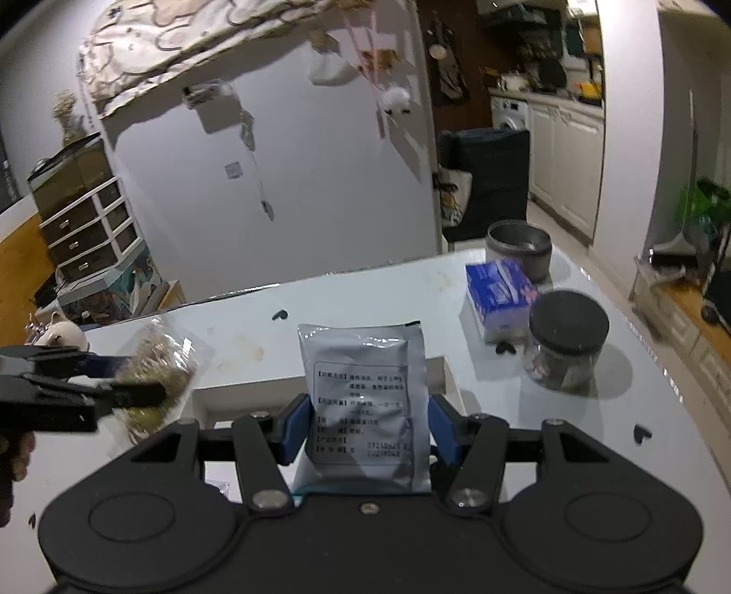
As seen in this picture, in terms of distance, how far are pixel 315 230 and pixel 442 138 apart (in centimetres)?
56.8

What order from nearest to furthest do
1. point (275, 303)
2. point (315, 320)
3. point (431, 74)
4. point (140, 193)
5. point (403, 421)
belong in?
point (403, 421) < point (315, 320) < point (275, 303) < point (140, 193) < point (431, 74)

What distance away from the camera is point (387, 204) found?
1.151 meters

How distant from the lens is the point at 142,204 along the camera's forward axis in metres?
1.039

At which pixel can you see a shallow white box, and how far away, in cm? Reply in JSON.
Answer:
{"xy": [247, 389], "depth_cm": 37.8}

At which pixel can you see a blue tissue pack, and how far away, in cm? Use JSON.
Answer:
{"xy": [498, 293], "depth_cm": 41.1}

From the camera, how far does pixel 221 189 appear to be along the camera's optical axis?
106.2 cm

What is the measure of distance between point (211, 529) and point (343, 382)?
0.352ft

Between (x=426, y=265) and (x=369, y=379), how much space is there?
0.460 meters

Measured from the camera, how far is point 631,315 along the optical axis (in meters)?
1.332

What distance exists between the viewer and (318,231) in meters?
1.195

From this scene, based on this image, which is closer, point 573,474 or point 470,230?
point 573,474

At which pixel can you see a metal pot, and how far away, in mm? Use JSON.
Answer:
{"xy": [519, 247], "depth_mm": 478}

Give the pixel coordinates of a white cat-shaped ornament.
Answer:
(62, 336)

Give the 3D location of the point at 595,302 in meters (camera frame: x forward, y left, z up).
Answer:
(0.336, -0.262, 0.017)

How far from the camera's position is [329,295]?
0.566 metres

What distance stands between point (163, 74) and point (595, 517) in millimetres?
1277

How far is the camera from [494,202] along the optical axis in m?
1.214

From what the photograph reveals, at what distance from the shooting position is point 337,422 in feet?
0.476

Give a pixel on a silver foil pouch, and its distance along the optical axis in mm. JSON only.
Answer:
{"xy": [366, 389], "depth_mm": 154}

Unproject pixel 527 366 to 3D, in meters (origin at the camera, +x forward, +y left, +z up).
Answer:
(0.376, -0.187, -0.059)

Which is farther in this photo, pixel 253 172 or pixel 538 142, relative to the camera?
pixel 538 142

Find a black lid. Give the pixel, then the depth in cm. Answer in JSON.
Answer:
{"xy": [567, 338], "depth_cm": 31.2}
